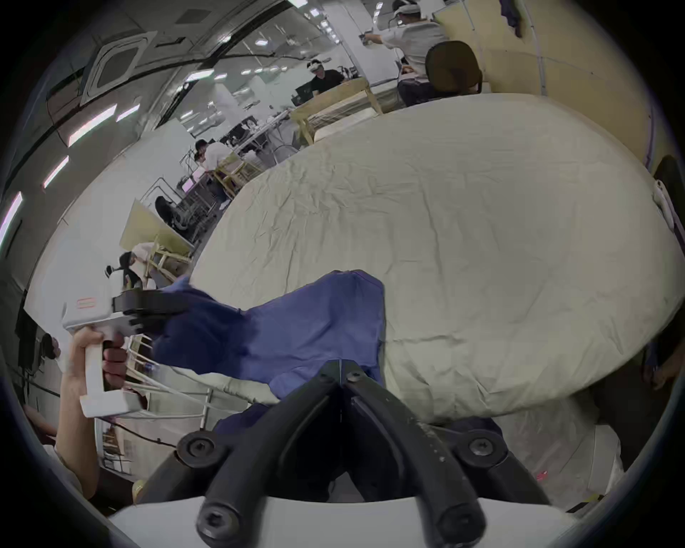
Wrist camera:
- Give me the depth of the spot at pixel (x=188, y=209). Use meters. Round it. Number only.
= 2.90
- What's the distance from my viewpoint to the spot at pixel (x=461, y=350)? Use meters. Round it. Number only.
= 0.21
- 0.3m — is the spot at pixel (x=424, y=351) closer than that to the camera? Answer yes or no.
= yes
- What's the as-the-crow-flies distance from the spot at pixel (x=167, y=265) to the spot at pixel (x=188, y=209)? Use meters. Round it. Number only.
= 1.16
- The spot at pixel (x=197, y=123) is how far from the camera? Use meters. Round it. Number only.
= 4.45
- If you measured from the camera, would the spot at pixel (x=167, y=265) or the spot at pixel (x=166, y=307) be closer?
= spot at pixel (x=166, y=307)
